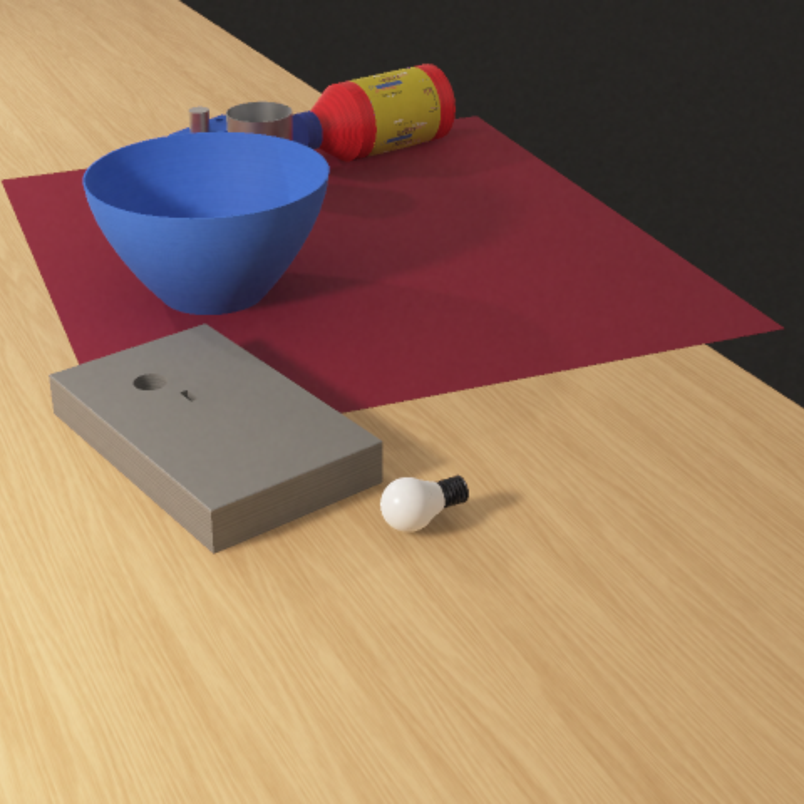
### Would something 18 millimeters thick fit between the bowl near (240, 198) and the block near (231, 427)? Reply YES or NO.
YES

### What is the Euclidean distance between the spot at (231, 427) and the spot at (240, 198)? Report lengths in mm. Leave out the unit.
274

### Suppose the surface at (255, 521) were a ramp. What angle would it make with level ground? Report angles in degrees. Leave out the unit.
90

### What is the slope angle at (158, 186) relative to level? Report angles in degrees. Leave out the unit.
66

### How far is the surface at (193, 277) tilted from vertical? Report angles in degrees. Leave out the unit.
30

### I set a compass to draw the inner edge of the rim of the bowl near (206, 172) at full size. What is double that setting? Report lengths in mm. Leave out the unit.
150

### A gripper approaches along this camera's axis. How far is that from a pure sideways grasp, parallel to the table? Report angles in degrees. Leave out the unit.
30

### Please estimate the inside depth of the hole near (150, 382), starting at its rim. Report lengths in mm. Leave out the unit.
8

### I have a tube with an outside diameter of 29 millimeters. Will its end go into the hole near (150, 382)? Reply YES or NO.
NO

